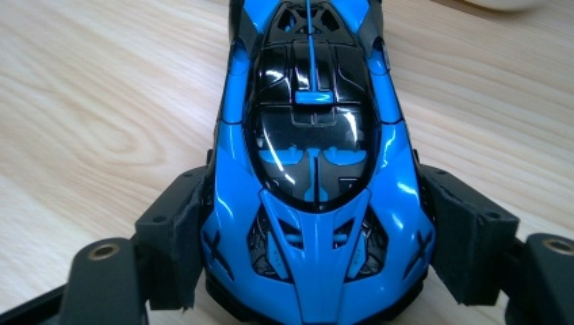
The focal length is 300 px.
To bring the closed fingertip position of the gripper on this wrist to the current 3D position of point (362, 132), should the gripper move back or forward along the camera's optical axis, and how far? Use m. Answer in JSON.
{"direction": "back", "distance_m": 0.032}

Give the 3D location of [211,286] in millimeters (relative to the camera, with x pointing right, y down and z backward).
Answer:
(-18, 30, -72)

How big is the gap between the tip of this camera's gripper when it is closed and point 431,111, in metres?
0.069

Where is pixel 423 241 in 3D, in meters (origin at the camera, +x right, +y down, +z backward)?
(0.033, 0.019, -0.071)

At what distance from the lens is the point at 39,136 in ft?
0.403

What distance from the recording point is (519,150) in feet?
0.414

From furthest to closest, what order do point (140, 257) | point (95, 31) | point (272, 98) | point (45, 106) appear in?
1. point (95, 31)
2. point (45, 106)
3. point (272, 98)
4. point (140, 257)

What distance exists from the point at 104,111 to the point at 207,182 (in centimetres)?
8.4

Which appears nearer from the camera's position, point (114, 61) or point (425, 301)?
point (425, 301)

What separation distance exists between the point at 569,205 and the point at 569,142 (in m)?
0.032

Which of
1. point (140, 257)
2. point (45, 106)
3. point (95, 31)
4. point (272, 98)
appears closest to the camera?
point (140, 257)

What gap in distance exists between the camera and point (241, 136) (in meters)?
0.082

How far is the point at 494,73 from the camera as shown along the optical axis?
14.9 cm

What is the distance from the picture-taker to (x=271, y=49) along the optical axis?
0.298 ft

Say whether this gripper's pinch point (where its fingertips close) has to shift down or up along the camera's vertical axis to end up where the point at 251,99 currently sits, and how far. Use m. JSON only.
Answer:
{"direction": "up", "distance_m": 0.025}

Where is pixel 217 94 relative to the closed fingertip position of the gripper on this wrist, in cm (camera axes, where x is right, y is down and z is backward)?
(-4.1, -3.8, -2.5)

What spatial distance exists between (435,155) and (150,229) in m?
0.112

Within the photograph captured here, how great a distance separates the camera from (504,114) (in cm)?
13.6

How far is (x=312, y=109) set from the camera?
0.081m

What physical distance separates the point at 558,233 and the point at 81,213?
0.176 metres

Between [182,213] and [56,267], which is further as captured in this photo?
[56,267]

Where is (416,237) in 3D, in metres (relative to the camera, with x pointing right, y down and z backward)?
(0.031, 0.018, -0.070)

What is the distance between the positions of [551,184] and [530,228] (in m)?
0.024

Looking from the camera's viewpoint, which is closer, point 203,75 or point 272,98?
point 272,98

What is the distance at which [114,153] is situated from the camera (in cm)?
12.0

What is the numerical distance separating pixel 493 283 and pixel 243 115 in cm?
7.4

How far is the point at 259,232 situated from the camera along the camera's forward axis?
71mm
